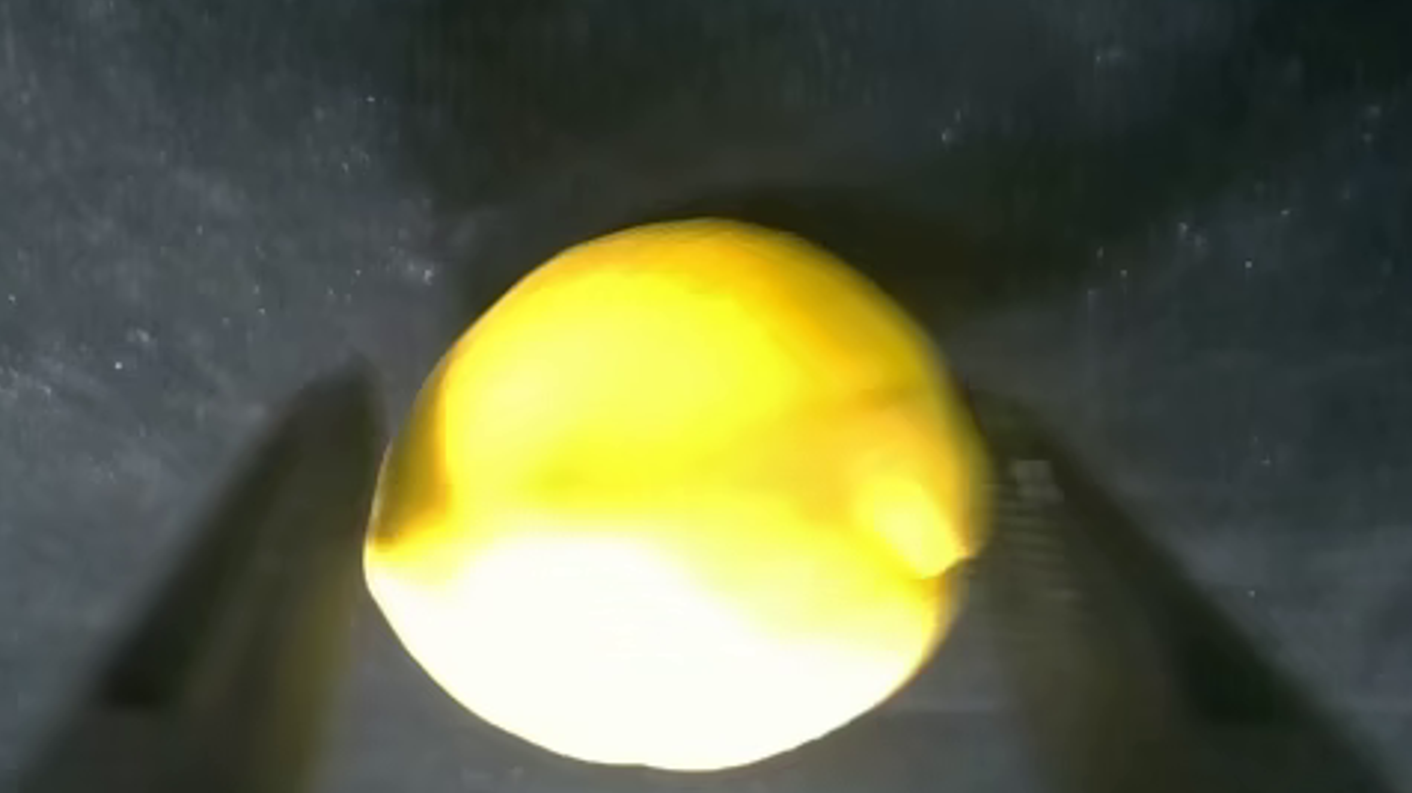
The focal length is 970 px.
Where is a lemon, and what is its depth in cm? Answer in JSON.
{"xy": [679, 512], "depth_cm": 9.5}
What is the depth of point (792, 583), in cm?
9.7
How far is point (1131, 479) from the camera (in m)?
0.144
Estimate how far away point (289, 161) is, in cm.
11.7
